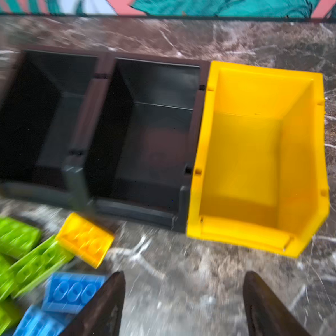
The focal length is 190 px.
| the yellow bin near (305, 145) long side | 7.2 inches |
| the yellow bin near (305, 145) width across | 4.7 inches |
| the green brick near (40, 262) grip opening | 1.5 inches |
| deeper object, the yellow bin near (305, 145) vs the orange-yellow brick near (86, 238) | the orange-yellow brick |
